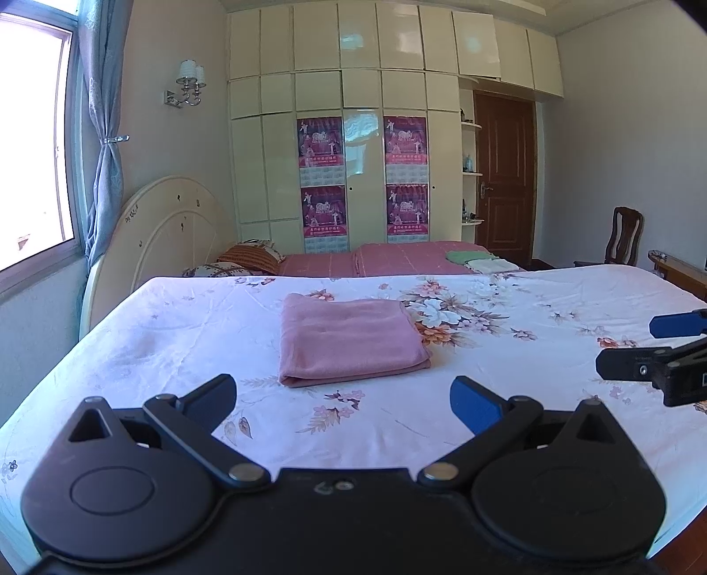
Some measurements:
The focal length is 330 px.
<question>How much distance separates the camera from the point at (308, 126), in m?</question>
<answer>2.38</answer>
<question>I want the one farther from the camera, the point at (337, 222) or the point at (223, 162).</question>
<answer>point at (337, 222)</answer>
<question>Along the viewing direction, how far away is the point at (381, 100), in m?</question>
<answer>2.33</answer>
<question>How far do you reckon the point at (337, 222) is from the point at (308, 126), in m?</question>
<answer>0.85</answer>
